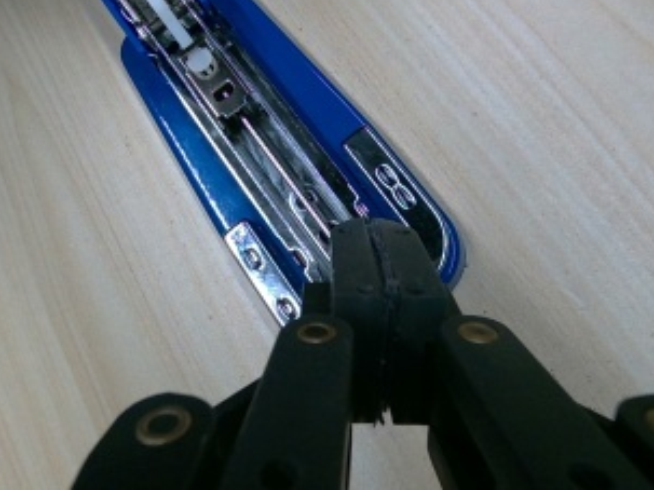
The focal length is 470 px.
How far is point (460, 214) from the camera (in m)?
0.14
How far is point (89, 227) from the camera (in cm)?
16.5
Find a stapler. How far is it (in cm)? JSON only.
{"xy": [294, 171], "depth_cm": 14.0}
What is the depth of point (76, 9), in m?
0.18
